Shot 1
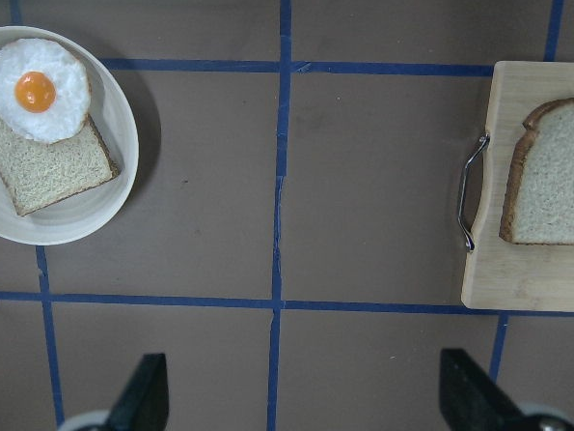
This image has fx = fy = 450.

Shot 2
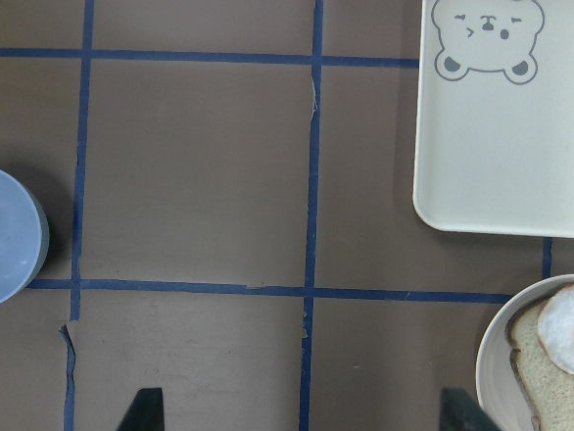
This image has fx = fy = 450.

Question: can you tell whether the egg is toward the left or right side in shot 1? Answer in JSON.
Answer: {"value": "left"}

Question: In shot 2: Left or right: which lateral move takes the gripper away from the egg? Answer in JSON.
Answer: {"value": "left"}

